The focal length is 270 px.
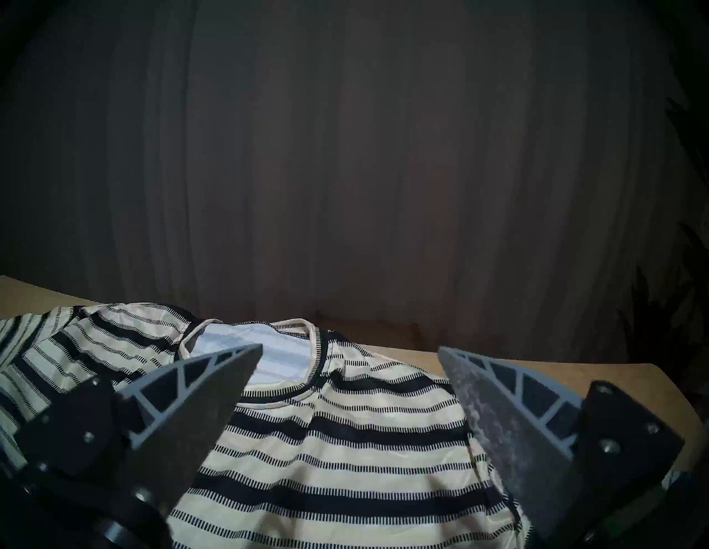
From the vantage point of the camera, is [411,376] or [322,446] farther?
[411,376]

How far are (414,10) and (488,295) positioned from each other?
90.9cm

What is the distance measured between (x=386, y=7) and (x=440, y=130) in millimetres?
389

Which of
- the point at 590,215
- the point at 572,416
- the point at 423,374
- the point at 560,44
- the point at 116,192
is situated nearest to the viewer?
the point at 572,416

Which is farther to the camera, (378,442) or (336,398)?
(336,398)

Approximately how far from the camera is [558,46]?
59.3cm

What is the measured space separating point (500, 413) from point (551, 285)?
1025 mm

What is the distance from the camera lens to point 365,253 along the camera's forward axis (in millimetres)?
899

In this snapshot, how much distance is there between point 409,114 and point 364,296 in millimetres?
595

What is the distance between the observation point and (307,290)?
0.963m

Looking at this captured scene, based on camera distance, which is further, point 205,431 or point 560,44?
point 560,44

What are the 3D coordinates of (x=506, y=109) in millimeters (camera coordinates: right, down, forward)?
(447, -469, 690)

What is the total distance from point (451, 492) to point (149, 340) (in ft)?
1.062

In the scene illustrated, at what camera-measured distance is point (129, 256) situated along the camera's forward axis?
938 millimetres

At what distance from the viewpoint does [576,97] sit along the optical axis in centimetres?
64.1

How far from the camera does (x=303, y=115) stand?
756 mm

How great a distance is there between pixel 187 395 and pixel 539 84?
101.3 cm

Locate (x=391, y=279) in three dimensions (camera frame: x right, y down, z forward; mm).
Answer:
(141, 23, 923)

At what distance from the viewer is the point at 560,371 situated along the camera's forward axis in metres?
0.290

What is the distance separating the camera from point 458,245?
0.855m

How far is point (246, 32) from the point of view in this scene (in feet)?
2.200

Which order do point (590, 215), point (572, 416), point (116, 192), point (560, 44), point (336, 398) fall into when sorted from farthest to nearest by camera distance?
point (116, 192), point (590, 215), point (560, 44), point (336, 398), point (572, 416)

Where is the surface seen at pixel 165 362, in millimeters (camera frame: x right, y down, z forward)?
(-186, 91, 250)
